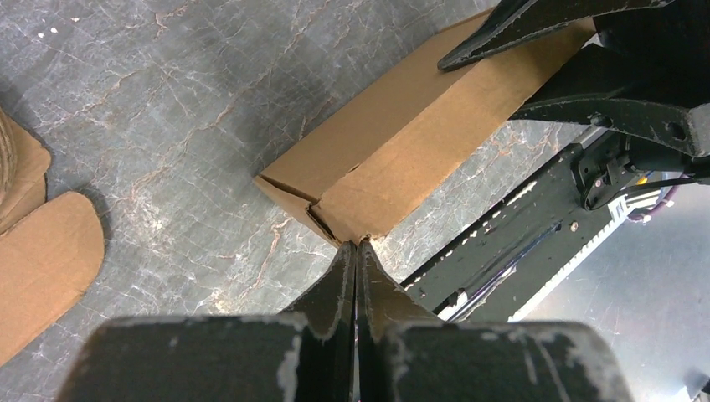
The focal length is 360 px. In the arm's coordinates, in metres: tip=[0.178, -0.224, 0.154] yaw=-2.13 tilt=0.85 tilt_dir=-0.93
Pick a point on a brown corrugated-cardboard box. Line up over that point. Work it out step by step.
Brown corrugated-cardboard box: at (353, 177)
Spot straight below the gripper: (286, 208)
Error right in the image ≈ 0.002 m
Error up in the image ≈ 0.029 m
Image right, in the arm's axes = (cos(yaw), sin(yaw)) = (cos(-2.13), sin(-2.13)) = (-0.531, -0.848)
Image up, in the arm's axes = (-sin(yaw), cos(yaw)) = (0.848, -0.531)
Move = error right × image right + error up × image up = 0.002 × (-0.531, -0.848) + 0.029 × (0.848, -0.531) = (0.024, -0.017) m
Target = tip + move = (0.178, -0.224) + (0.024, -0.017) = (0.202, -0.241) m
Distance to move = √(0.024² + (-0.017)²) = 0.029 m
Lined up already (within 0.02 m)? 0.029 ≥ 0.02, so no
